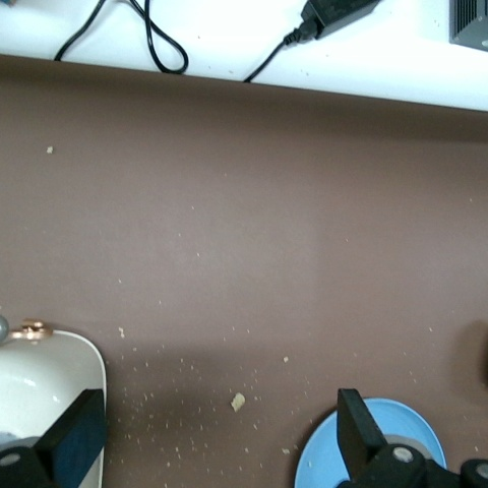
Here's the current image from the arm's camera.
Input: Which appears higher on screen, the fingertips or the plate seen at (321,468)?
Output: The fingertips.
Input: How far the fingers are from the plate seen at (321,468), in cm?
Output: About 37.4cm.
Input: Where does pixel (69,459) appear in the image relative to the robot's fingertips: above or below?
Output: Below.
